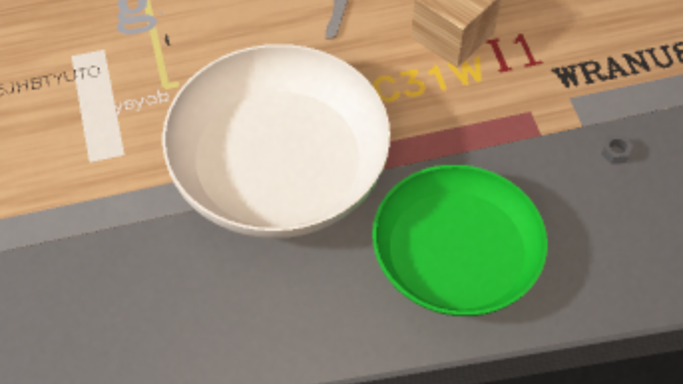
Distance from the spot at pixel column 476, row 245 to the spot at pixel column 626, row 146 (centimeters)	9.8 cm
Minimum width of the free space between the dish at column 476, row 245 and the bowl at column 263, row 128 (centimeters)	0.7 cm
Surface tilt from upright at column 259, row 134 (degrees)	90 degrees
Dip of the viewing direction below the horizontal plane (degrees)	58 degrees
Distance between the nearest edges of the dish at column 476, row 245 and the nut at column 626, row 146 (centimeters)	5.6 cm
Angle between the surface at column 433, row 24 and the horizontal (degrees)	89 degrees
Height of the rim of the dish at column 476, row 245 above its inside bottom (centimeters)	1.2 cm
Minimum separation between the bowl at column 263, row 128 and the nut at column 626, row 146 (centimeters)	11.1 cm
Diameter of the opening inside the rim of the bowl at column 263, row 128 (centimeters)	11.0 cm
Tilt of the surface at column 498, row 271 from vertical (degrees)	90 degrees
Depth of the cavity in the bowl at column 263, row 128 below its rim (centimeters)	2.1 cm
